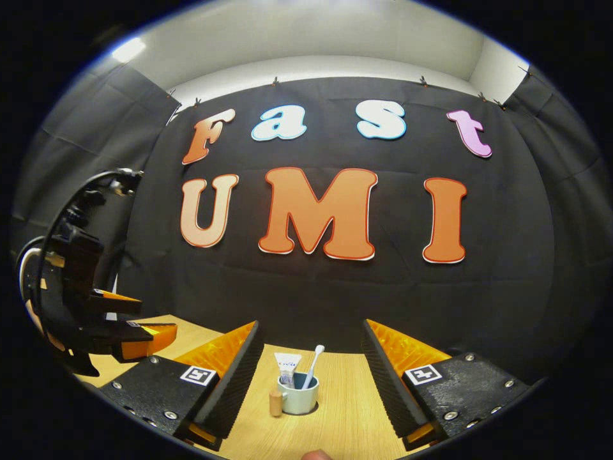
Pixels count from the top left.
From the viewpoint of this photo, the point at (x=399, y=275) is 0.576 metres away.
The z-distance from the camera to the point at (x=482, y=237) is 0.511 metres.
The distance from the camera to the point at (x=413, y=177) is 0.598 metres.
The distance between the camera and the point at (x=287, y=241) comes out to 0.672 metres.
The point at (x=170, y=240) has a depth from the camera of 0.781 metres.
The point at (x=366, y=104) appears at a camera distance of 0.671 metres.
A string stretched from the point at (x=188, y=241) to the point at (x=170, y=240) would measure 0.125 metres.
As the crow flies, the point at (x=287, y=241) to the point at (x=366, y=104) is 0.716 metres.
